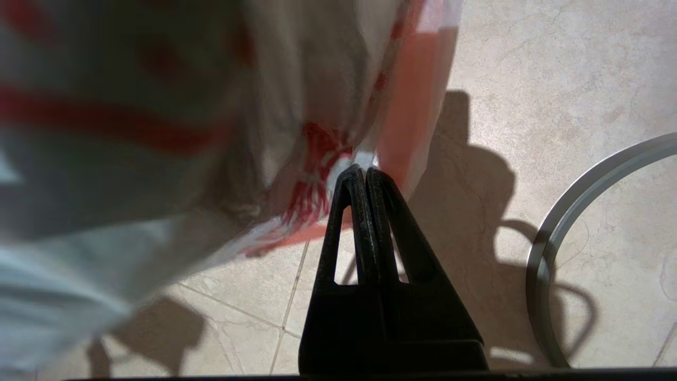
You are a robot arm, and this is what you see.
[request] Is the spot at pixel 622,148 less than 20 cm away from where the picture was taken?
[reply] no
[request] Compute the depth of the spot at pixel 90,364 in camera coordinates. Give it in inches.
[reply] ~16.5 in
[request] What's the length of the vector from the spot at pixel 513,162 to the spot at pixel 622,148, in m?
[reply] ~0.077 m
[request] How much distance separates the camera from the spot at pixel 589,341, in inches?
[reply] ~11.1 in
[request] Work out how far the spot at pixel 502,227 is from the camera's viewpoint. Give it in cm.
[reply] ~28.7 cm
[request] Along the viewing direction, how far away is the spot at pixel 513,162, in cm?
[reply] ~27.8 cm
